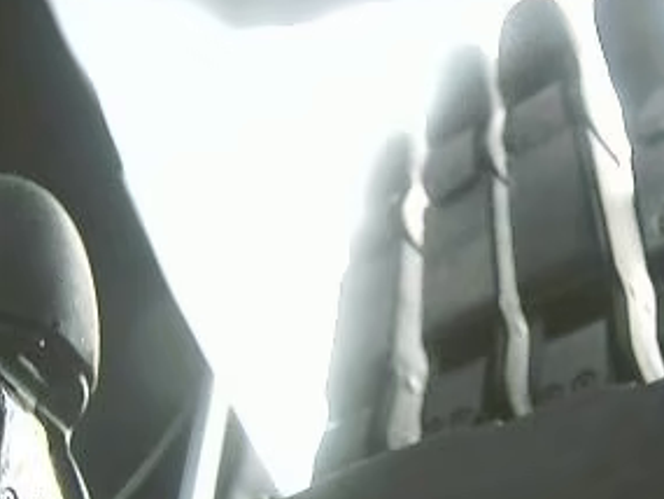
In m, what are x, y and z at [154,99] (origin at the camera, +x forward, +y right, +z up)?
(0.582, -0.124, 0.107)

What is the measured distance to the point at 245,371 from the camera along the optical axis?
26.96 inches

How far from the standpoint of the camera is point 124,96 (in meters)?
0.605

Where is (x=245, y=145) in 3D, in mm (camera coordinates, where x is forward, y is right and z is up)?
(543, -57, 70)

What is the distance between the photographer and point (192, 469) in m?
0.655

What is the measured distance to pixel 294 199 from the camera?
1.762 ft

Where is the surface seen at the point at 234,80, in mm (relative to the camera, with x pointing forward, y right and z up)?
(522, -62, 109)

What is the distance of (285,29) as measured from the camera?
1.553ft

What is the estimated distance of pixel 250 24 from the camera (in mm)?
491

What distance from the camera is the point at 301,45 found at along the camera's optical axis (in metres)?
0.471

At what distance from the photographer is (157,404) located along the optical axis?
696 millimetres

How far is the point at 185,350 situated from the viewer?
2.318 ft
